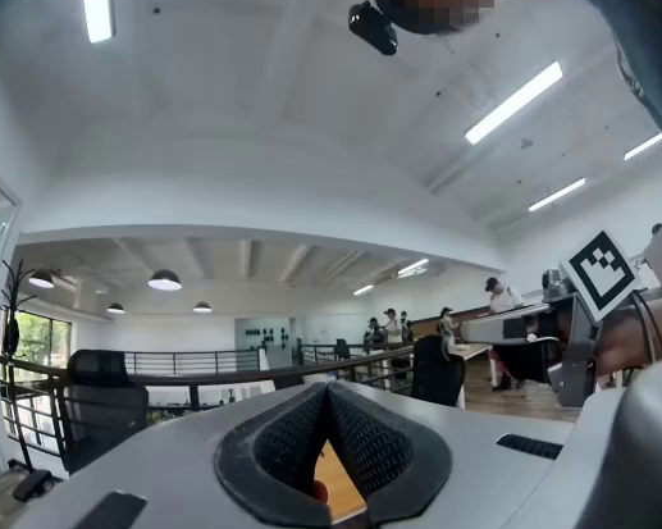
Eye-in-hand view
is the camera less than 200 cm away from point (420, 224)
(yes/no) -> no
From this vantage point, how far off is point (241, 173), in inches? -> I'd estimate 70.2 in.
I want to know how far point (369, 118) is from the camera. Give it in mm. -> I'd estimate 2203 mm.
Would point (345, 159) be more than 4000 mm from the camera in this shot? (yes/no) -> no
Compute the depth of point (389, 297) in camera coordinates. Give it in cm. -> Point (389, 297) sits about 662.6 cm away.
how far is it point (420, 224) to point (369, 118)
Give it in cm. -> The distance is about 161.3 cm.
